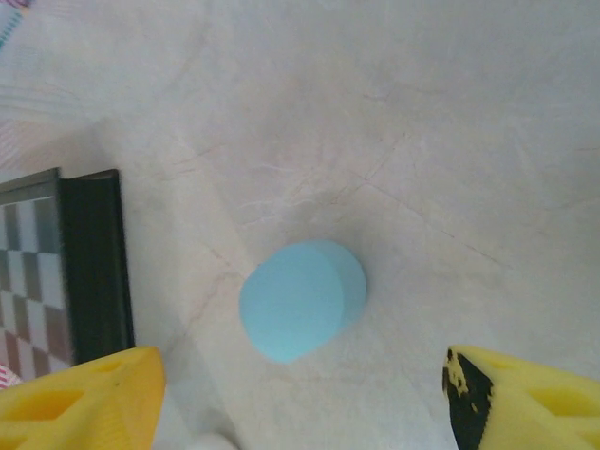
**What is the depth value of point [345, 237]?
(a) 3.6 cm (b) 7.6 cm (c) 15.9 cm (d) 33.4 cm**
c

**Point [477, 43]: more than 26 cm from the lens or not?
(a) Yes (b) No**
b

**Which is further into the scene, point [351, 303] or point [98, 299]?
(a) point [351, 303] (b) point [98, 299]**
b

